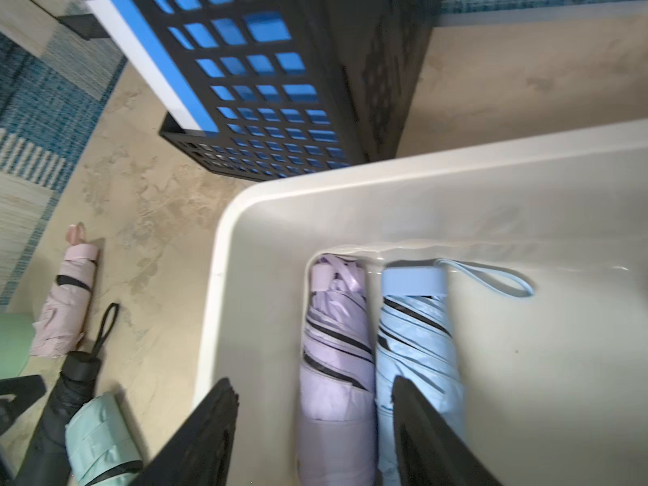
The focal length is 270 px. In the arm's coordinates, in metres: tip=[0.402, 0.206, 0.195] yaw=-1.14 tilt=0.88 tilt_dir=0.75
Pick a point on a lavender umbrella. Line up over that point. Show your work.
Lavender umbrella: at (337, 427)
Spot straight below the gripper: (376, 370)
Gap right in the image ~ -0.029 m
Gap up in the image ~ -0.037 m
Image right, in the arm's axes = (cos(yaw), sin(yaw)) = (cos(-1.14), sin(-1.14)) = (0.418, -0.909)
Image up, in the arm's axes = (-sin(yaw), cos(yaw)) = (0.909, 0.418)
Move = gap right * image right + gap up * image up = -0.029 * (0.418, -0.909) + (-0.037) * (0.909, 0.418) = (-0.046, 0.011) m
Target = tip + move = (0.402, 0.206) + (-0.046, 0.011) = (0.356, 0.217) m
Distance to move = sqrt((-0.046)**2 + 0.011**2) = 0.047 m
Lined up before the move (within 0.02 m)? 0.047 >= 0.02, so no
